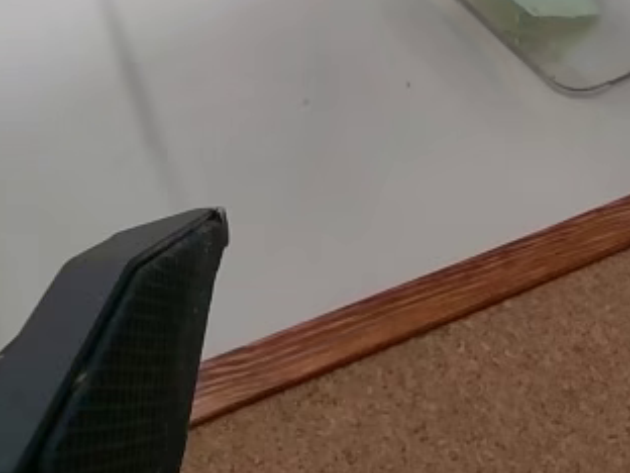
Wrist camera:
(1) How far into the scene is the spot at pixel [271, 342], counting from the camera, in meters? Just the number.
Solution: 0.246
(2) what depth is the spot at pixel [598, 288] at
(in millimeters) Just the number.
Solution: 247
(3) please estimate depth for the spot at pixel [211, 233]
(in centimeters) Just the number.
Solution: 9.8
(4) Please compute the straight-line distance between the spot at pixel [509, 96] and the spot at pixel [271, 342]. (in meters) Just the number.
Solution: 0.152
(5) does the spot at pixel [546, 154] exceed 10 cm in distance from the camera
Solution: Yes.
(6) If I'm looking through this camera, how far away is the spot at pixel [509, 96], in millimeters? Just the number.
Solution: 324
